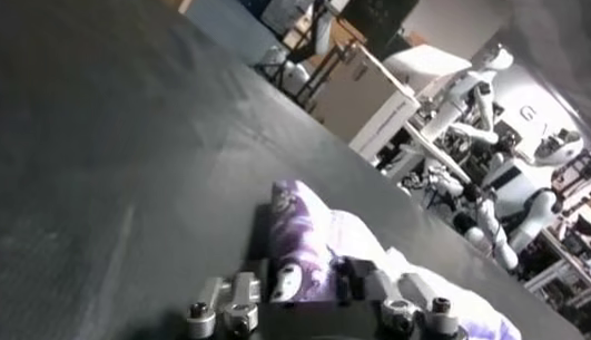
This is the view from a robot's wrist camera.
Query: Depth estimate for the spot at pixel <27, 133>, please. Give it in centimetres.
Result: 18.2 centimetres
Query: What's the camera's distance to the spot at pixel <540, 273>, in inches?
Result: 132.2 inches
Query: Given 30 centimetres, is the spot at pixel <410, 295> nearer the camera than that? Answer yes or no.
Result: Yes
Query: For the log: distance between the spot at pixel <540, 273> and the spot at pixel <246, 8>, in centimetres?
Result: 546.3 centimetres
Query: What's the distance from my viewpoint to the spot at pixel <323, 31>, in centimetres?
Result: 364.7 centimetres
